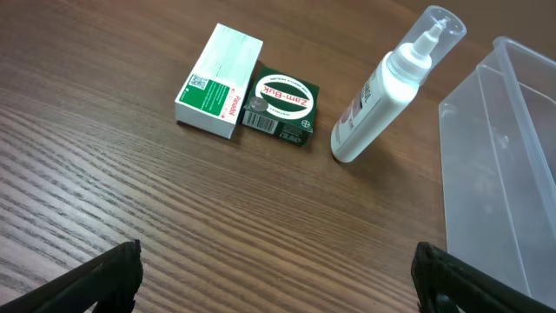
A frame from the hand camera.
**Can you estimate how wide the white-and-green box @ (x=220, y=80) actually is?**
2.0 inches

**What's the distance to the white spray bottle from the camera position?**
7.9 inches

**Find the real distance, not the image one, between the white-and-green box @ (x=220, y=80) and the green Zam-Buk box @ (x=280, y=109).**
2.3 inches

